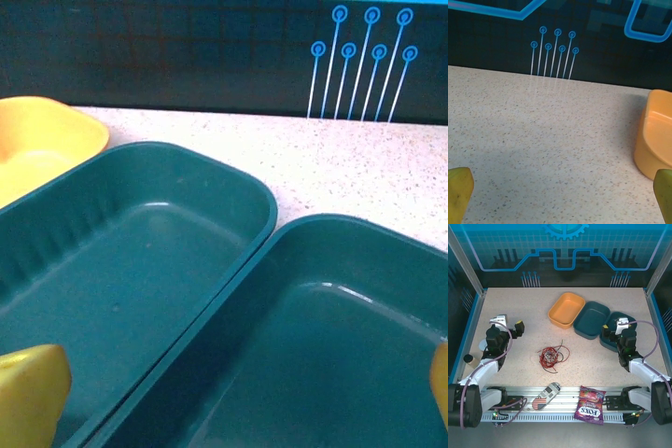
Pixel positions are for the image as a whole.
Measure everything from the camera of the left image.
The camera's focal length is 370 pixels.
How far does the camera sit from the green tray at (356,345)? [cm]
24.5 centimetres
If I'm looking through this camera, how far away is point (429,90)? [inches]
17.8 inches
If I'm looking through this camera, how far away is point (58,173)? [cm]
39.6 centimetres
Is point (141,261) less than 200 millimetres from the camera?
no
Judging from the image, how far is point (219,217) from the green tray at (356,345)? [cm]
15.2 centimetres
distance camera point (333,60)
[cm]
44.4 centimetres
